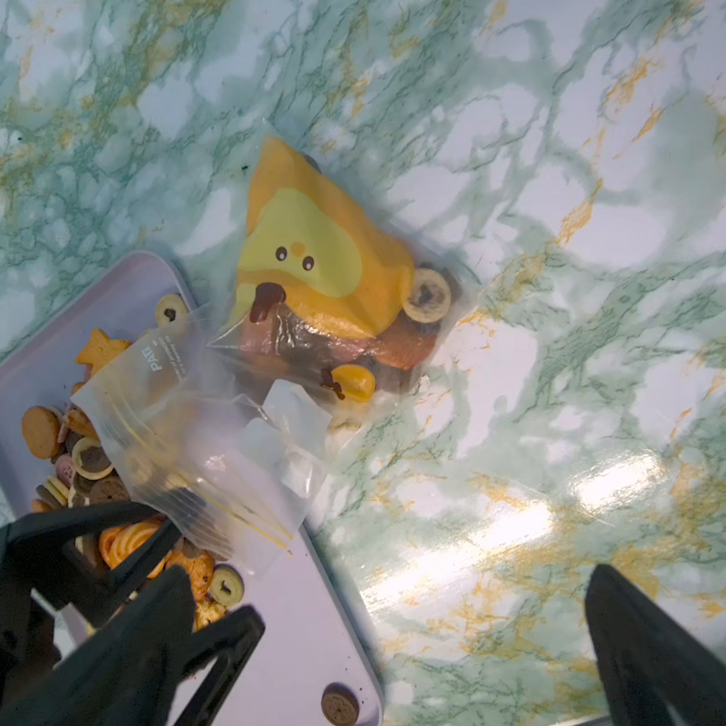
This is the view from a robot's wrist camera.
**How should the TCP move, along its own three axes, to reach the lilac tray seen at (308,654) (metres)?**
0.053 metres left / 0.231 metres down / 0.115 metres forward

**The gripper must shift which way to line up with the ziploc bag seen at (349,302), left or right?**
left

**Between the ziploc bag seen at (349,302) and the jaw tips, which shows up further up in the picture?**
the ziploc bag seen at (349,302)

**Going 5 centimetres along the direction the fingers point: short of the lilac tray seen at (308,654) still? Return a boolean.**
true

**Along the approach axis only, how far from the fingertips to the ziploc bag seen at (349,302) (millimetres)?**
approximately 150 millimetres

